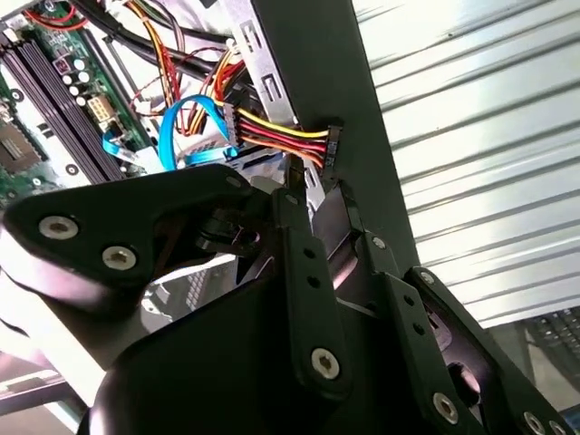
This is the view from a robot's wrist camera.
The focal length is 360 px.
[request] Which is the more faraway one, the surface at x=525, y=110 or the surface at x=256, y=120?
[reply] surface at x=525, y=110
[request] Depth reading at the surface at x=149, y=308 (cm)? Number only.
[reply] 23.6
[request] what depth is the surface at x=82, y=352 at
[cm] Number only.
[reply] 6.4
